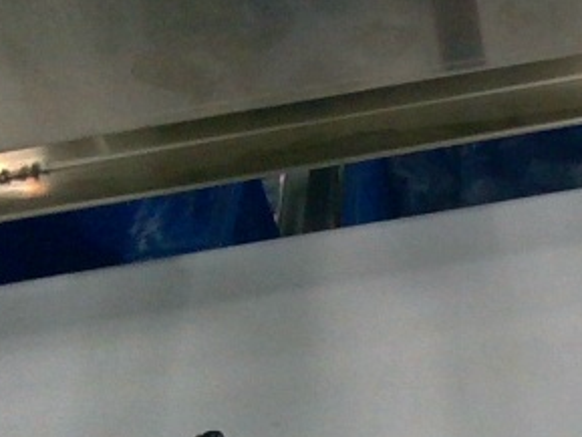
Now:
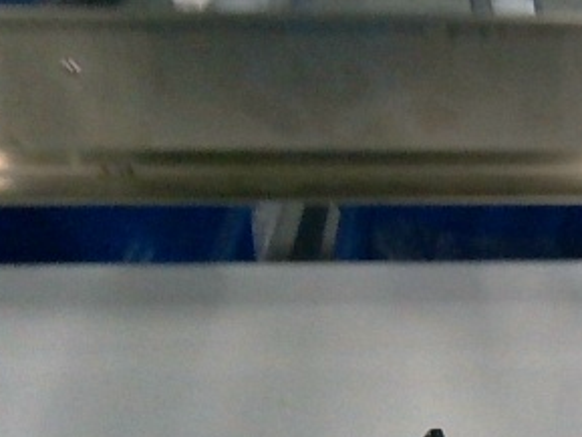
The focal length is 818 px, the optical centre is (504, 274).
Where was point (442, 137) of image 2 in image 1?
[405, 66]
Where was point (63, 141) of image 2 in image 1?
out of view
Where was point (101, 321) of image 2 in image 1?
[55, 349]
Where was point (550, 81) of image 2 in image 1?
out of view
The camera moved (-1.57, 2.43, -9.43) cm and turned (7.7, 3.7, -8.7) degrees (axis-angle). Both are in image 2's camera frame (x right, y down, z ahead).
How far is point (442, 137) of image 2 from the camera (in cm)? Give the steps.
In image 1: (405, 66)
Lens distortion: small
Corrected for the turn = (405, 66) rotated by (-7.7, -3.7, 8.7) degrees = (378, 162)
Disparity in x = 378 - 442 = -64 px
Pixels from centre = 378 - 504 = -126 px
Depth = (focal length * move right - pixels from centre * move ahead) / disparity = (818 * (-1.57) - (-126) * (-9.43)) / (-64) = (-1284.26 - 1188.18) / (-64) = -2472.44 / (-64) = 38.6 cm
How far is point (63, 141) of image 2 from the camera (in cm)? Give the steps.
In image 1: out of view, so can't triangulate
Estimated depth: about 38.1 cm
